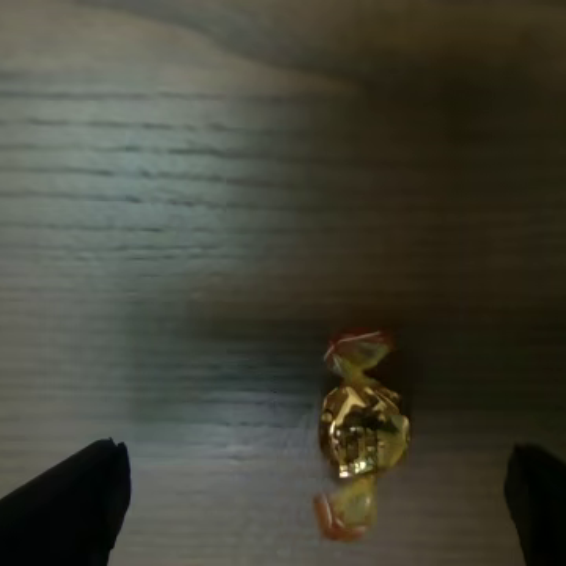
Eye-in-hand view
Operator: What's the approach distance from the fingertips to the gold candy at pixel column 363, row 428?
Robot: around 17 millimeters
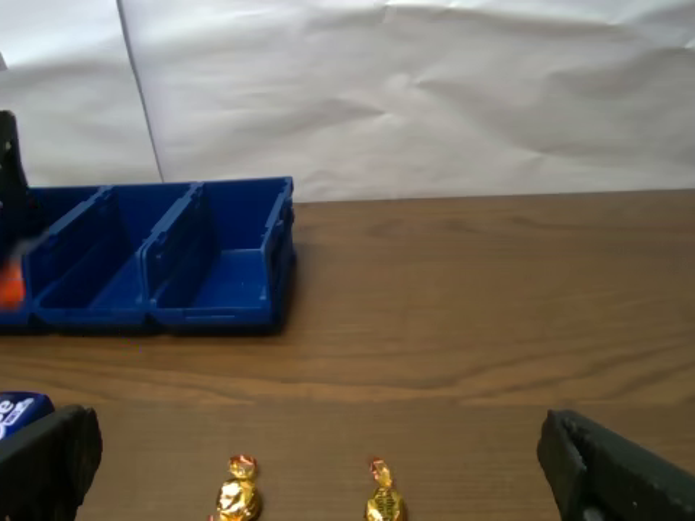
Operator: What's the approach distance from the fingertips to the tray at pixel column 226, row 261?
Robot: around 351 millimeters
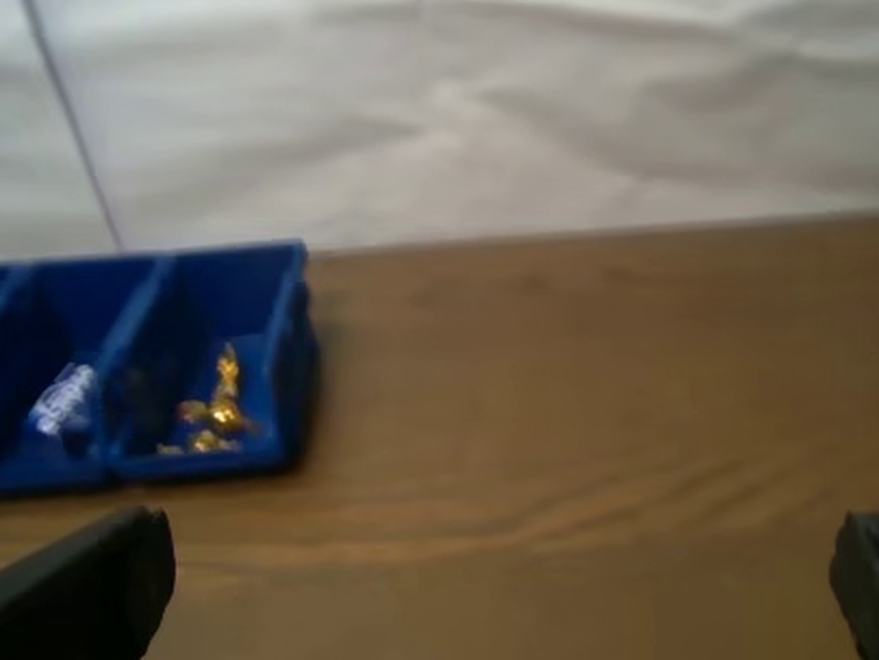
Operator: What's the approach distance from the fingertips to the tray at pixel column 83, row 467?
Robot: around 225 millimeters
